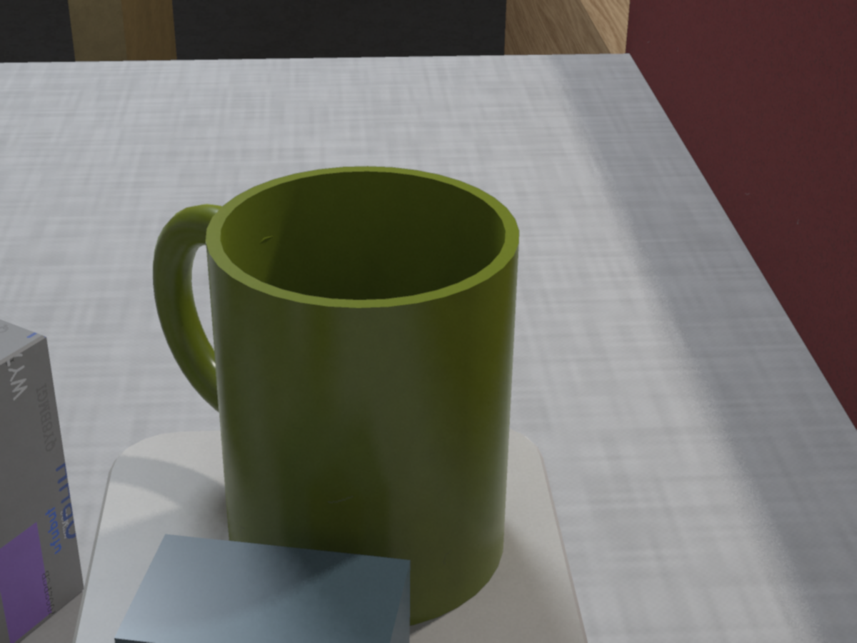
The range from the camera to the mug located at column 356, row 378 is 27.3 cm.
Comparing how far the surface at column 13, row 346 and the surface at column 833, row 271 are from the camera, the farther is the surface at column 833, row 271.
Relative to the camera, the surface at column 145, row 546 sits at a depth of 33.1 cm.
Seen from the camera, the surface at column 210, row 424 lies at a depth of 52.6 cm.
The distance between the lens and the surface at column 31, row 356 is 39.3 cm.
